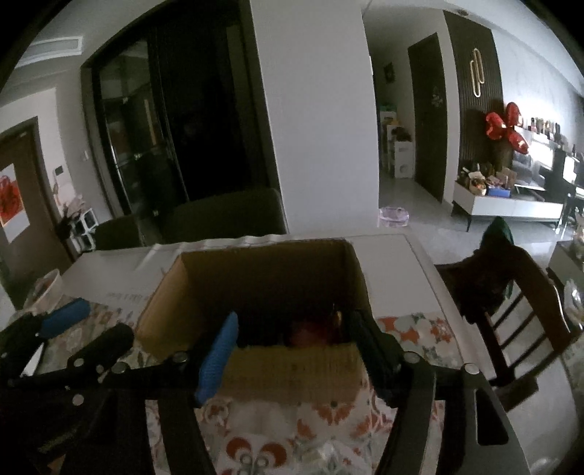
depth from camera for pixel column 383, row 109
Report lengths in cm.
around 300.9 cm
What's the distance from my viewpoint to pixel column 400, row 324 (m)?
around 0.316 m
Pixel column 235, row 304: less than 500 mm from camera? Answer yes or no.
yes
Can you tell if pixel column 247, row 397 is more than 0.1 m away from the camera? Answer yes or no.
yes
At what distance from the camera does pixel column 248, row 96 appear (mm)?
around 1090 mm
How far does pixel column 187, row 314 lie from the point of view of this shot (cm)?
around 28.2 cm
